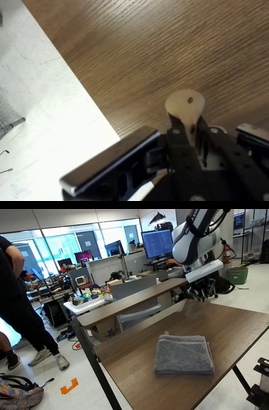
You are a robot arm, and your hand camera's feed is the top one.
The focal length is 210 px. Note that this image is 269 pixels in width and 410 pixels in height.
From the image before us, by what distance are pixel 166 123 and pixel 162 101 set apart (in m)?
0.027

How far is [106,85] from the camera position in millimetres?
243

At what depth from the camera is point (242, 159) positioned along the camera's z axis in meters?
0.092

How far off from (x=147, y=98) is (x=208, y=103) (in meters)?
0.068

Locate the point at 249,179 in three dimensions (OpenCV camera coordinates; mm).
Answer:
(46, 32, 79)

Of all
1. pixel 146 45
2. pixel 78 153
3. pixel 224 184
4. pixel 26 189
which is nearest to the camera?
pixel 224 184

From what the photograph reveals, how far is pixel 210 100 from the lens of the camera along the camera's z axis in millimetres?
210

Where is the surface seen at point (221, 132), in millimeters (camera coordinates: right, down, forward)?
(55, 20, 126)

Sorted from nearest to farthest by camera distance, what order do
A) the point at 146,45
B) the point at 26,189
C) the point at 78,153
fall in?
the point at 146,45
the point at 78,153
the point at 26,189

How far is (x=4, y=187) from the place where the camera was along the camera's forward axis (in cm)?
153.1

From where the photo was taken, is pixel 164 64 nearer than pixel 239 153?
No

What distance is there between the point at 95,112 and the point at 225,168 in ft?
3.396

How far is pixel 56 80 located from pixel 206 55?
3.326 ft

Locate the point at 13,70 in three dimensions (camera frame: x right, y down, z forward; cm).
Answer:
(-64.6, -16.2, 116.5)

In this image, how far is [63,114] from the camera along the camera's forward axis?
45.22 inches

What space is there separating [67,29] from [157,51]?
0.104 metres

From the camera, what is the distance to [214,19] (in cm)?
18.5

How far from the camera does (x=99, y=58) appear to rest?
235 mm

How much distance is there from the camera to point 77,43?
0.779 ft

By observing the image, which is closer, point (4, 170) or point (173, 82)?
point (173, 82)

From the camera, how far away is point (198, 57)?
0.200 m

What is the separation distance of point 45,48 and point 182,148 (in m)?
1.101

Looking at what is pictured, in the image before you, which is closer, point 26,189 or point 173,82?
point 173,82
